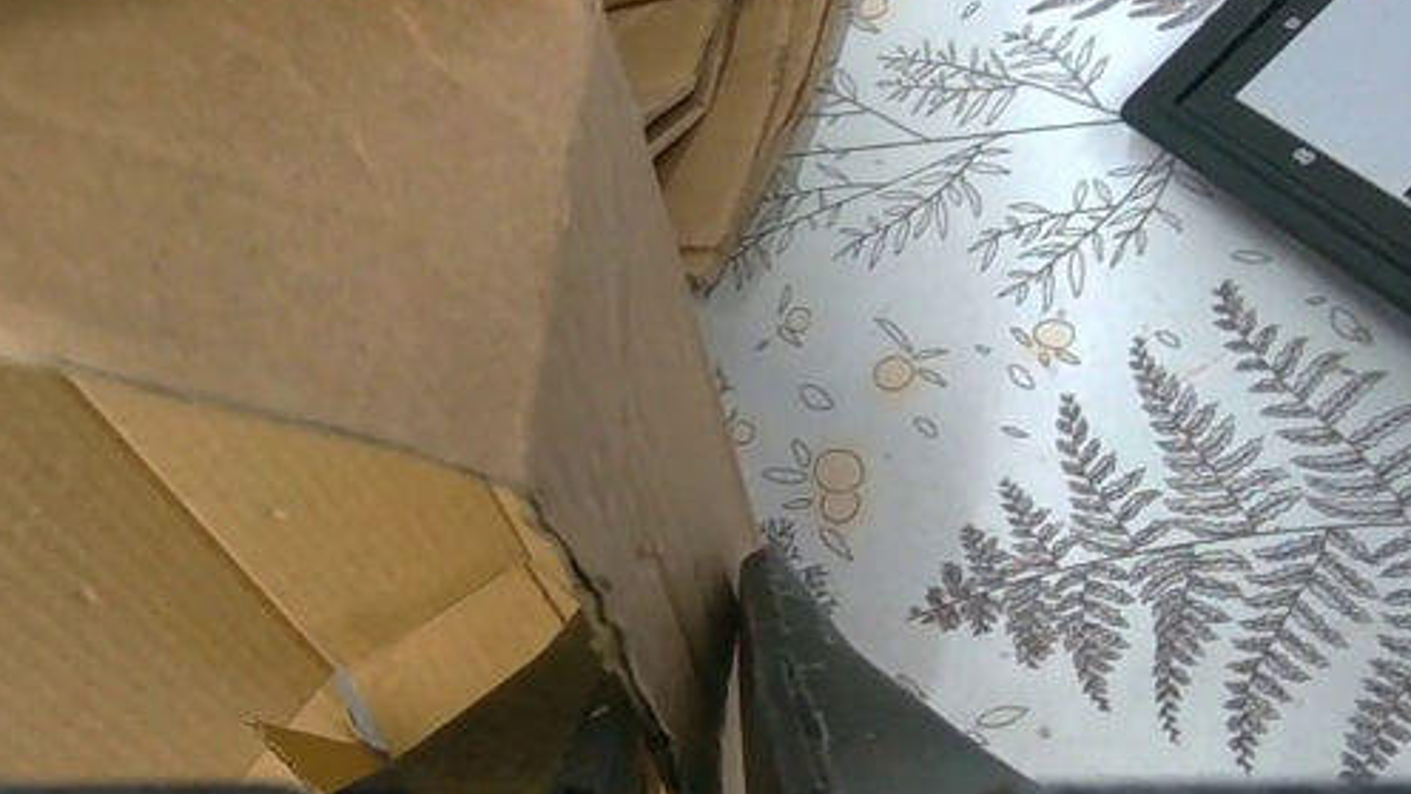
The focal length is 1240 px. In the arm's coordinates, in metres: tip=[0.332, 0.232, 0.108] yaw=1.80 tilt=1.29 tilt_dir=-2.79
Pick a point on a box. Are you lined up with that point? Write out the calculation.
Box: at (112, 69)
Where the gripper would land if lowered straight down: (699, 578)
Offset right in the image ~ -0.006 m
Offset up in the image ~ 0.015 m
Image right, in the arm's axes = (cos(yaw), sin(yaw)) = (cos(1.80), sin(1.80)) = (-0.227, 0.974)
Image up, in the arm's axes = (-sin(yaw), cos(yaw)) = (-0.974, -0.227)
Move = offset right * image right + offset up * image up = -0.006 * (-0.227, 0.974) + 0.015 * (-0.974, -0.227) = (-0.013, -0.009) m
Goal = tip + move = (0.332, 0.232) + (-0.013, -0.009) = (0.319, 0.223) m
Length of the move = sqrt((-0.013)**2 + (-0.009)**2) = 0.016 m
Lined up (within 0.02 m)? 0.016 < 0.02, so yes
